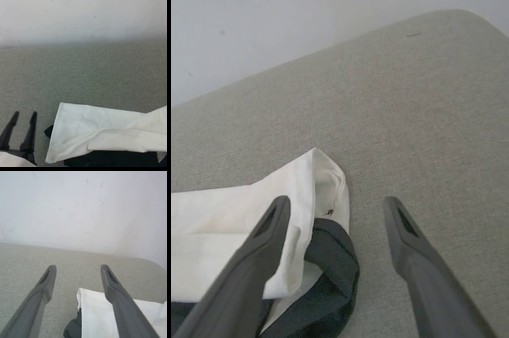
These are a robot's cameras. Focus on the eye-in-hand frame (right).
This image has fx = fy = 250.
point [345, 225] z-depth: 8.2 inches.
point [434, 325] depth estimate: 2.5 inches.
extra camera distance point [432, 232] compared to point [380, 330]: 1.0 inches.
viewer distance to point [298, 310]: 6.8 inches.
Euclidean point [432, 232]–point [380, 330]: 3.1 inches.
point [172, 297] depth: 7.1 inches.
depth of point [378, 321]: 6.7 inches.
